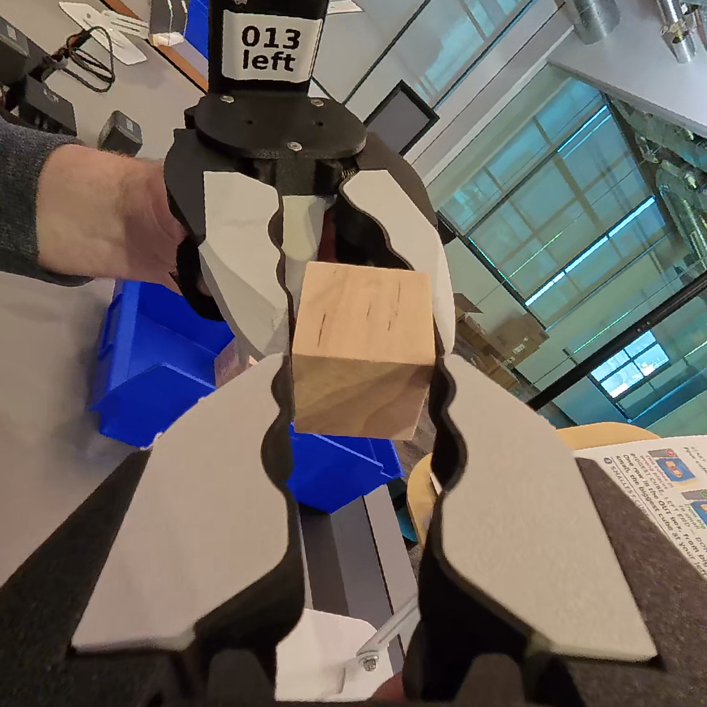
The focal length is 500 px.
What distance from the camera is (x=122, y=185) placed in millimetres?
285

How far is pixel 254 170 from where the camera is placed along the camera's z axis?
203mm

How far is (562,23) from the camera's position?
4.777 metres

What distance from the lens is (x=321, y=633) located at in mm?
415

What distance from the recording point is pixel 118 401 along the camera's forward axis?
1.240 ft

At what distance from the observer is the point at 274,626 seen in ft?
0.226

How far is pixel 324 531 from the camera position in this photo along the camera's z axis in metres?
0.527

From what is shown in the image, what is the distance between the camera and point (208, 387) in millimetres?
378

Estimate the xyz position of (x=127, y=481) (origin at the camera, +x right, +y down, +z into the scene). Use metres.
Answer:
(-0.039, 0.023, 0.083)

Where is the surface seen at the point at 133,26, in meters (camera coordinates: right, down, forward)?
(-0.551, -0.802, 1.346)

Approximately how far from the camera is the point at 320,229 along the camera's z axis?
22.6 cm

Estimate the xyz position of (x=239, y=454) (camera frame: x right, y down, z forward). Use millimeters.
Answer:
(-21, 19, 90)

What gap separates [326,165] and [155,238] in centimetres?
11.9

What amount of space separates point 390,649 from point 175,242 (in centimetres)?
43.0
